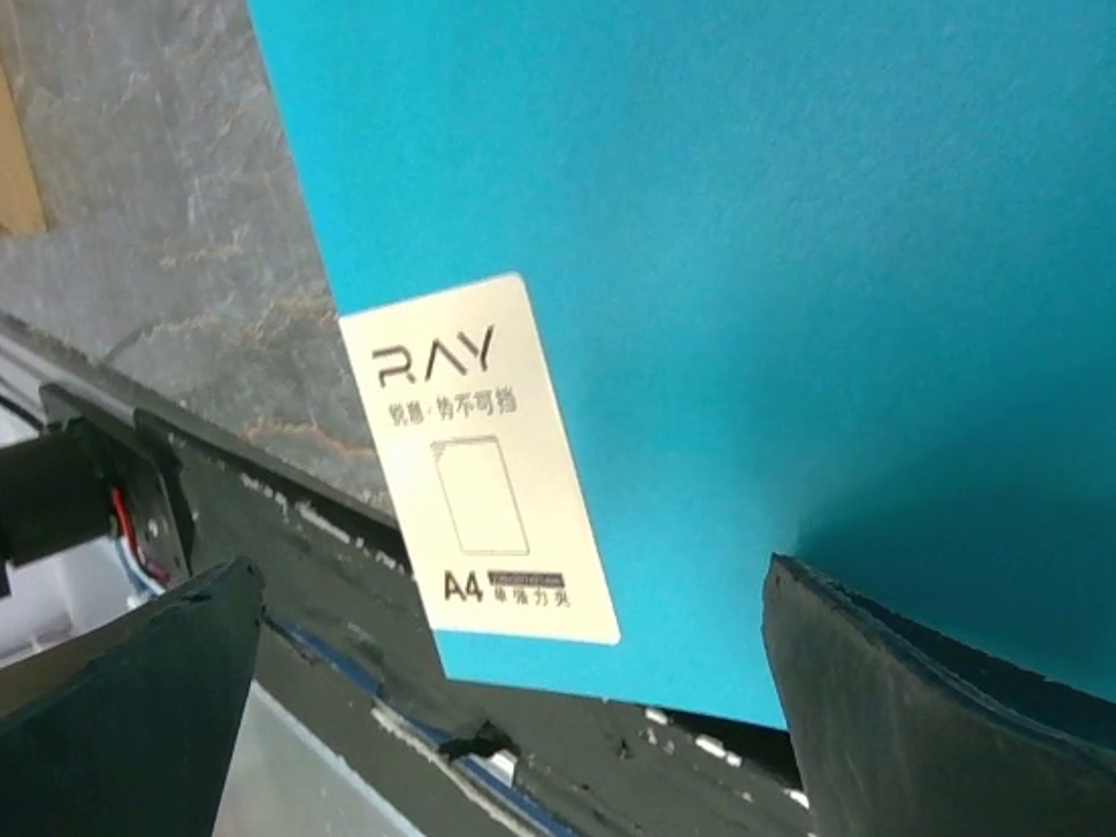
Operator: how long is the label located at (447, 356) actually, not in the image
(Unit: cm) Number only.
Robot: 7.7
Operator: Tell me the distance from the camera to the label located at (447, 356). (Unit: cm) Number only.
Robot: 18.5
